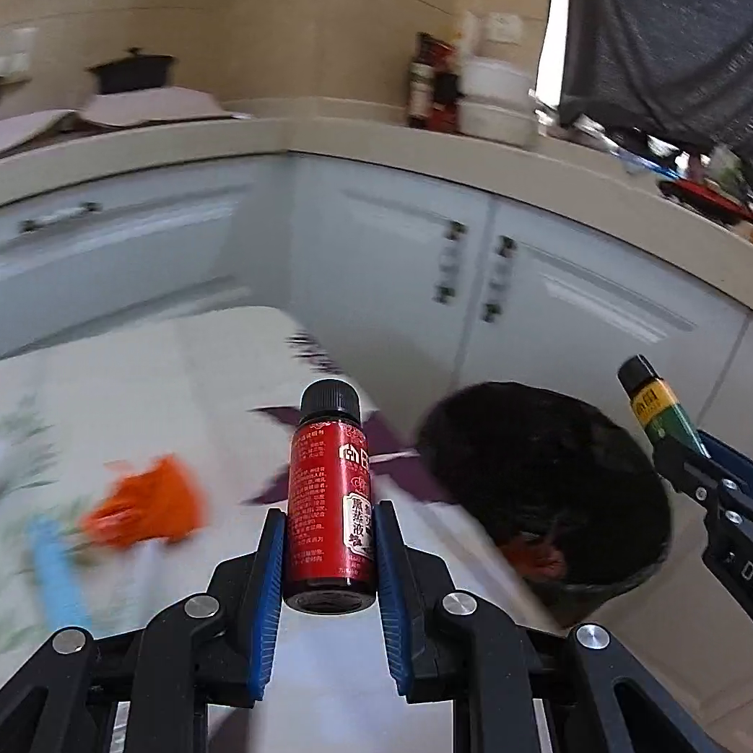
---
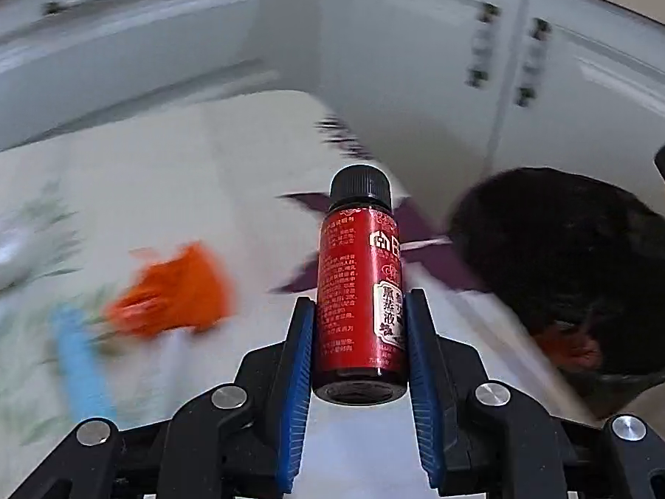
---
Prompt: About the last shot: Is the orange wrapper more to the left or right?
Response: left

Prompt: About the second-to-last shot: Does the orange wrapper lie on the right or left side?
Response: left

